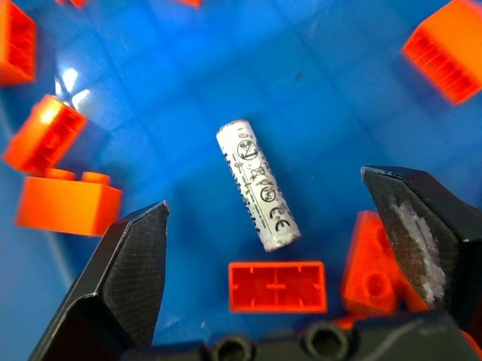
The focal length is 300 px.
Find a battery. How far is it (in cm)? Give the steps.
Location: (257, 195)
Endpoints: (229, 123), (284, 245)
Span in the image = sqrt((284 - 229)^2 + (245 - 123)^2) = 134 px
Physical span ≈ 5.3 cm
Distance from the camera = focal length * physical span / span in the image = 300 * 5.3 / 134 = 11.9 cm
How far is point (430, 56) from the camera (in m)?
0.125
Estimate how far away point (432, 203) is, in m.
0.069
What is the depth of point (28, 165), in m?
0.122
